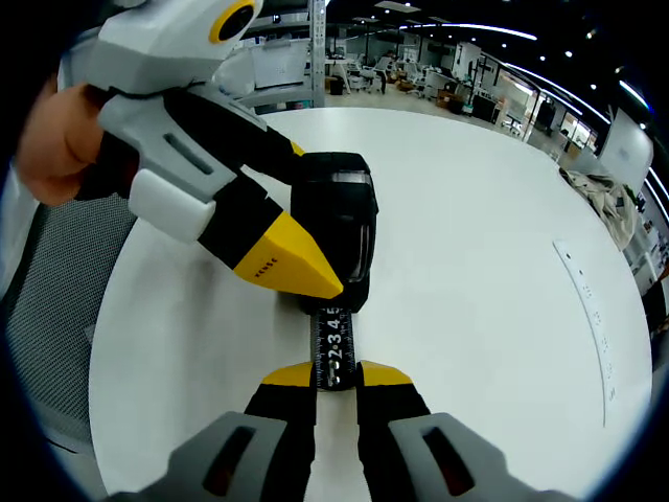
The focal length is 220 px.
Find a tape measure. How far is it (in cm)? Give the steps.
Position in the image: (332, 321)
Opposite edges: (313, 350), (353, 347)
Size in pixels = sqrt((353 - 313)^2 + (350 - 347)^2) = 40 px
Real size ≈ 2.2 cm
Depth = focal length * real size / size in pixels = 220 * 2.2 / 40 = 12.1 cm
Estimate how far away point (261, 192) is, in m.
0.079
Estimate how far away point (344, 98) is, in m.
2.921
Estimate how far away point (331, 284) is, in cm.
9.9
